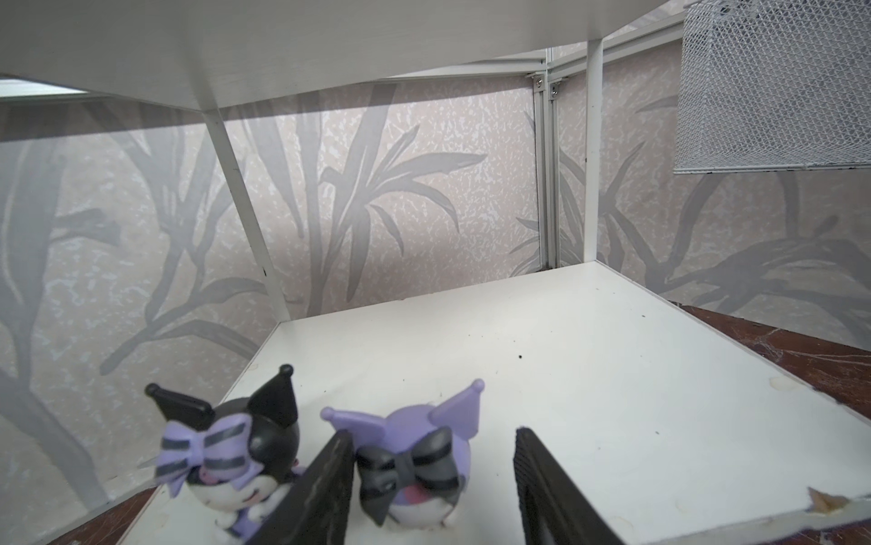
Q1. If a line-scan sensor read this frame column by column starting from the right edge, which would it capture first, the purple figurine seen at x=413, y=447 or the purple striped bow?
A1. The purple figurine.

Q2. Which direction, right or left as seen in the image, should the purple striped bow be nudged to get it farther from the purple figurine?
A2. Left.

